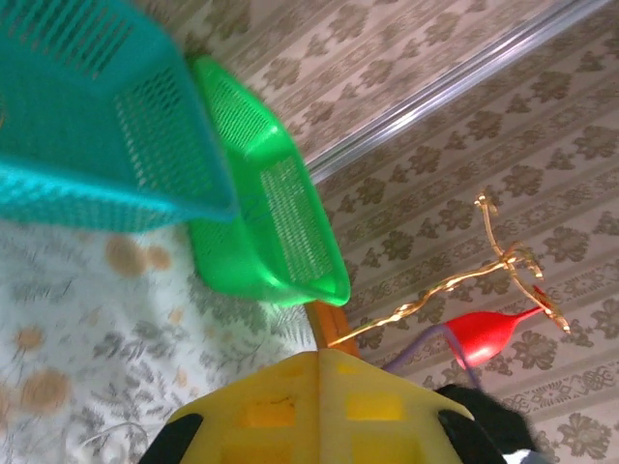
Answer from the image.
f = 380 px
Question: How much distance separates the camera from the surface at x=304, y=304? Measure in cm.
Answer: ~64.4 centimetres

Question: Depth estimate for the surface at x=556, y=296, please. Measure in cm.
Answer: ~65.6 centimetres

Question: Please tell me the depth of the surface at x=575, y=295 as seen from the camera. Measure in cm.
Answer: ~64.3 centimetres

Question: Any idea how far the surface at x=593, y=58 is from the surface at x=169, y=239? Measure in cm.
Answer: ~81.6 centimetres

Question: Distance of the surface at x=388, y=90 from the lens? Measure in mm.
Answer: ~780 millimetres

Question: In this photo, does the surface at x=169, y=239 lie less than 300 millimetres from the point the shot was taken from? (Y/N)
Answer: N

